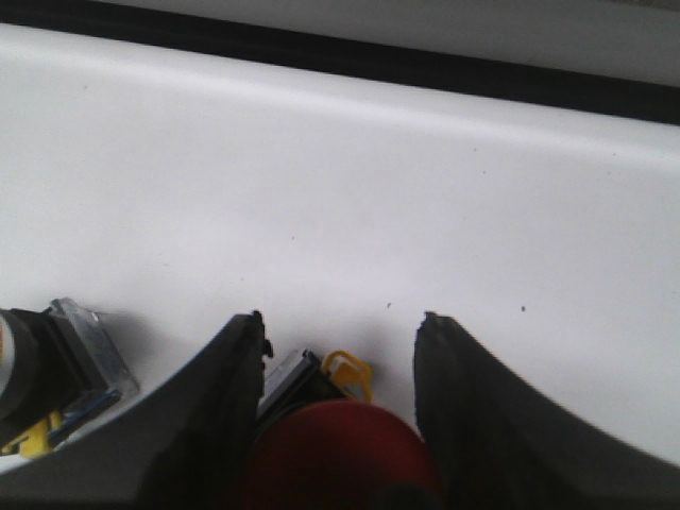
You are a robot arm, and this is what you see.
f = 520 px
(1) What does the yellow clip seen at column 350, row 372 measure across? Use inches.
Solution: 0.4 inches
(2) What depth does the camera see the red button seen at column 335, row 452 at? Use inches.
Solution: 4.0 inches
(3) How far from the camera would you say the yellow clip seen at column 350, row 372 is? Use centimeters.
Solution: 16.7 centimeters
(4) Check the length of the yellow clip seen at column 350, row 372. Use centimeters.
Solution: 1.8 centimeters
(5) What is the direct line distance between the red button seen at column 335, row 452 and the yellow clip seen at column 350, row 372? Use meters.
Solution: 0.066 meters
